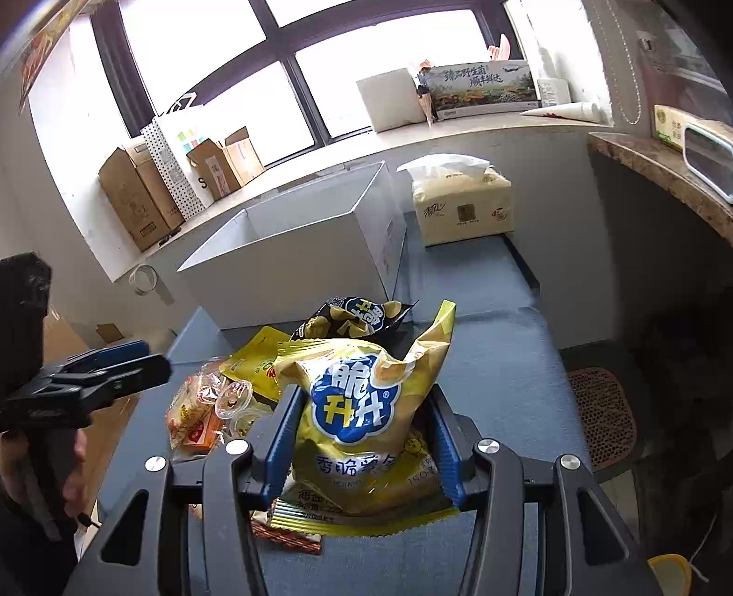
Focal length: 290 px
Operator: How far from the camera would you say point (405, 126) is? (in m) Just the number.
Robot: 0.70
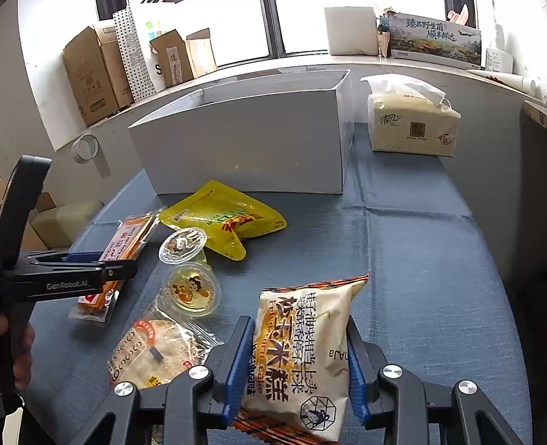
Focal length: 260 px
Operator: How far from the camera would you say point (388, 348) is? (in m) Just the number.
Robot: 0.14
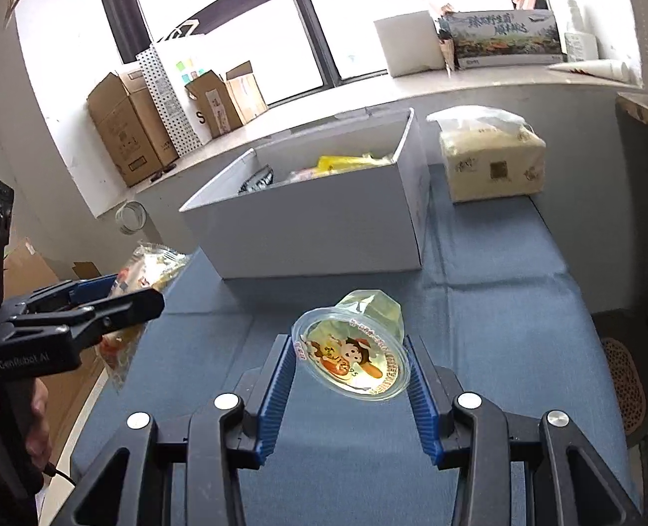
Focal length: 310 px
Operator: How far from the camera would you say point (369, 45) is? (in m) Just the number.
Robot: 0.83
